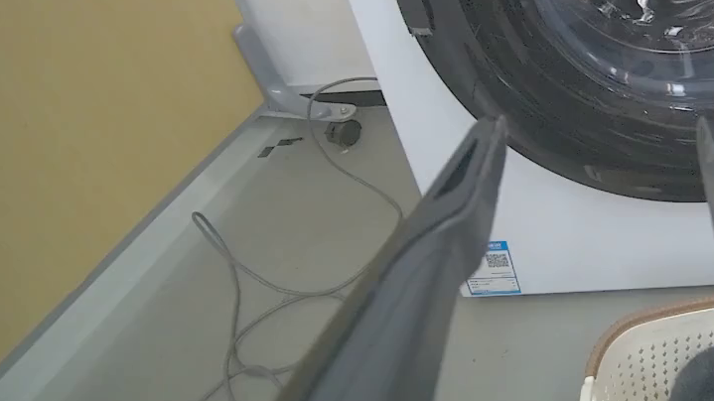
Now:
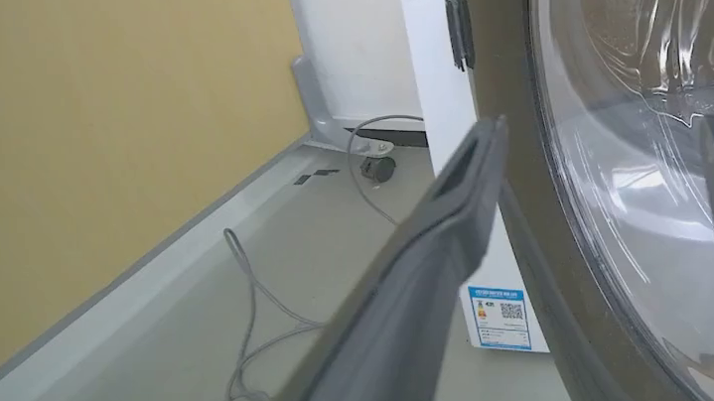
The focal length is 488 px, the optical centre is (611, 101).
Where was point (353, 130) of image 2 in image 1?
[310, 96]
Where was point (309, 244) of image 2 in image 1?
[283, 217]
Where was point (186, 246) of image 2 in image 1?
[155, 234]
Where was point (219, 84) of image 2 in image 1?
[158, 65]
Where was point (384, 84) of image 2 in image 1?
[335, 46]
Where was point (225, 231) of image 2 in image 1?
[194, 215]
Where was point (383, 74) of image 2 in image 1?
[333, 35]
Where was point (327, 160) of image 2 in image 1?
[288, 129]
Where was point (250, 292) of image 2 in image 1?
[231, 271]
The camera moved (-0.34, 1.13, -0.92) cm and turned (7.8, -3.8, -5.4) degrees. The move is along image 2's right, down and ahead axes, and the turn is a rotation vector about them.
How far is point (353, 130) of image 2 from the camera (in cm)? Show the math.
Match in image 1: (310, 96)
Lens distortion: small
Corrected for the turn = (310, 96) rotated by (-7.8, 3.8, 5.4) degrees = (351, 136)
Shift in y = 136 - 130 = 6 px, too small to triangulate
Depth ≈ 111.3 cm
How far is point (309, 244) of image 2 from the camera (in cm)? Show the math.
Match in image 1: (283, 217)
Lens distortion: small
Corrected for the turn = (283, 217) rotated by (-7.8, 3.8, 5.4) degrees = (305, 253)
Shift in y = 253 - 244 = 9 px, too small to triangulate
Depth ≈ 87.0 cm
